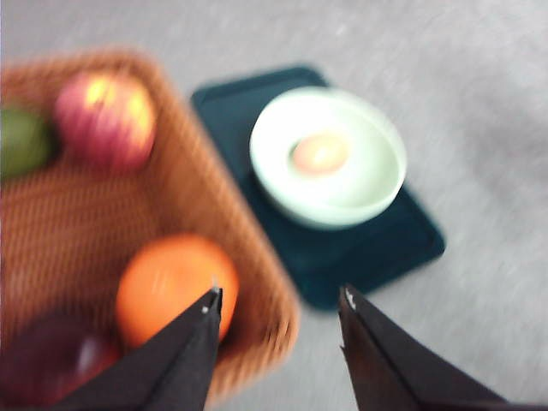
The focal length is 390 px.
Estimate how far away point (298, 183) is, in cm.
38.6
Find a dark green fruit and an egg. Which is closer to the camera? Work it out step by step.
Dark green fruit: at (29, 143), depth ≈ 28.9 cm
Egg: at (320, 153), depth ≈ 39.3 cm
Depths: 28.9 < 39.3
Closer: dark green fruit
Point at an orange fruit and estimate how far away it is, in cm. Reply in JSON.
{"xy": [175, 269], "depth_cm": 24.9}
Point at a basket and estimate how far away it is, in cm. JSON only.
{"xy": [77, 222], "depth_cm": 31.1}
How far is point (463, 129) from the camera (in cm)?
48.2
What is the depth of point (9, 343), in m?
0.22
